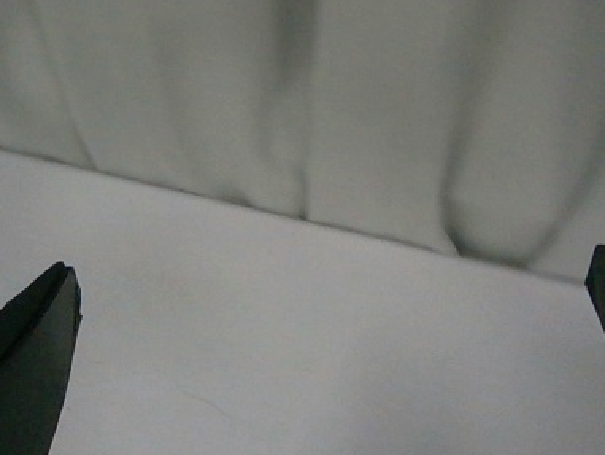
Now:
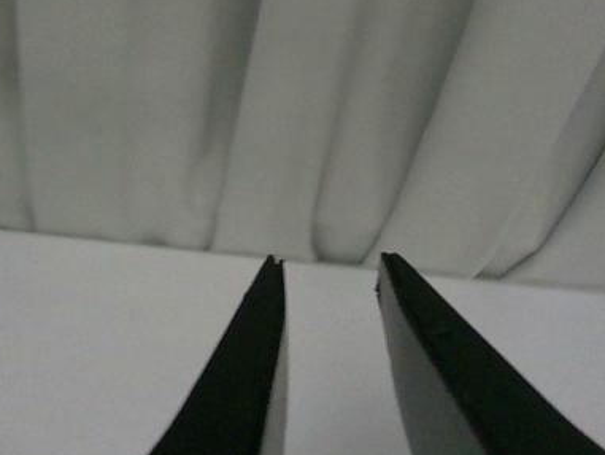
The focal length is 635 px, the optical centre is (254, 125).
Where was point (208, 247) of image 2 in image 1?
[303, 215]
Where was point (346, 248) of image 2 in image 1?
[505, 242]
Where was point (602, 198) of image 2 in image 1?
out of view
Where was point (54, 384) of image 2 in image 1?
hidden
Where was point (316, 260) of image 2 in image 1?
[456, 251]
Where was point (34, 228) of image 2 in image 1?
[93, 166]
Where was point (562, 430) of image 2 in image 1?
on the gripper
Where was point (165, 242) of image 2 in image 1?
[247, 202]
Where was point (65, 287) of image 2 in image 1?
[112, 245]
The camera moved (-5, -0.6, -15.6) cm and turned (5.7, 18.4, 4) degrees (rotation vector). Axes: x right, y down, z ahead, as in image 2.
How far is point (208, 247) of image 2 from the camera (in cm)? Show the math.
Match in image 1: (303, 215)
Lens distortion: small
Corrected for the turn = (303, 215) rotated by (-5.7, -18.4, -4) degrees = (104, 288)
Disparity in x = 104 − 208 = -104 px
Pixels from centre = 104 − 254 = -150 px
Depth = (focal length × move right − pixels from centre × move ahead) / disparity = (635 × (-5) − (-150) × (-15.6)) / (-104) = (-3175 − 2340) / (-104) = -5515 / (-104) = 53.0 cm
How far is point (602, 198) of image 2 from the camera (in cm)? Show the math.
Match in image 1: out of view, so can't triangulate
Depth by eye ≈ 45.4 cm
